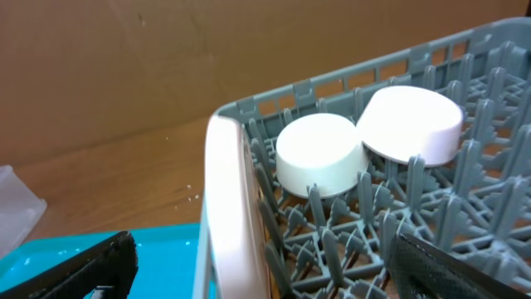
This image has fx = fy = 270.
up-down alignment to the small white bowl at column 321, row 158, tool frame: 6 centimetres down
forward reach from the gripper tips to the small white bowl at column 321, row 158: 19 centimetres
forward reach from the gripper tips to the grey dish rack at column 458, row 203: 11 centimetres
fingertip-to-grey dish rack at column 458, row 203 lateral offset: 16 centimetres right
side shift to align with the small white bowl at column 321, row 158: 6 centimetres right
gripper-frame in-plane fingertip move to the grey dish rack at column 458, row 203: 16 centimetres right, 6 centimetres down
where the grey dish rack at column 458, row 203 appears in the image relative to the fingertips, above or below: above
